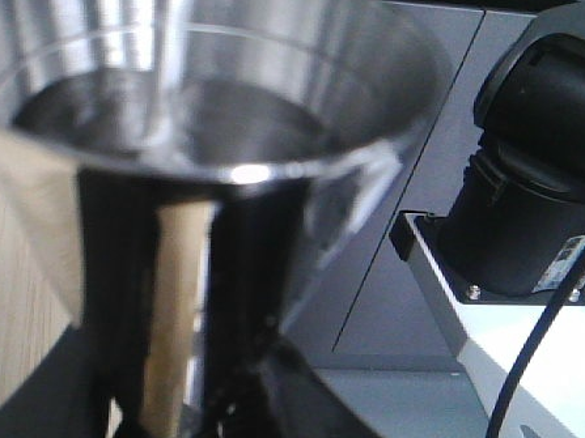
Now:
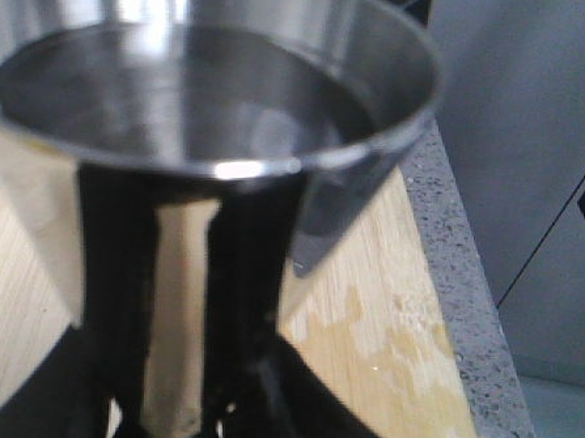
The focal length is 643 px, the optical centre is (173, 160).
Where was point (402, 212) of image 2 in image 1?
hidden
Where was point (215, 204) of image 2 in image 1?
moved
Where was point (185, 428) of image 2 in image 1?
moved
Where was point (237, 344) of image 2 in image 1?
on the gripper
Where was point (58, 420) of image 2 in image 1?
on the gripper
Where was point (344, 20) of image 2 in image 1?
moved
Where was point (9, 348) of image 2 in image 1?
out of view
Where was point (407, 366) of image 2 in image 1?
out of view
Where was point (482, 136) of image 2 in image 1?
hidden
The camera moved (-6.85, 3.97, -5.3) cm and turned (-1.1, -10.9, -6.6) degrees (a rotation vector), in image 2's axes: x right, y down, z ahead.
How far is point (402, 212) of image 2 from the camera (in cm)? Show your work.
Match in image 1: hidden, so can't triangulate
Depth by eye ≈ 26.4 cm
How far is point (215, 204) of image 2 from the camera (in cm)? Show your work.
Match in image 1: it moved, so can't triangulate
Depth by eye ≈ 5.4 cm
